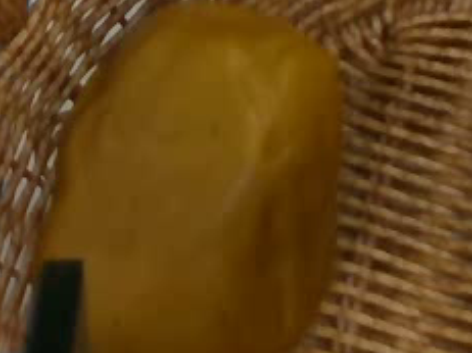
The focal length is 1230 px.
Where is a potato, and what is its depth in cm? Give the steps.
Position in the image: (197, 192)
Endpoints: (55, 181), (335, 247)
Span in pixels = √((335 - 55)² + (247 - 181)²) = 288 px
Actual span ≈ 6.3 cm
Depth = focal length · actual span / span in pixels = 1230 · 6.3 / 288 = 26.9 cm
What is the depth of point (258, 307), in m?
0.252
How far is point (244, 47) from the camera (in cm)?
26.4
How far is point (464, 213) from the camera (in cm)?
28.7
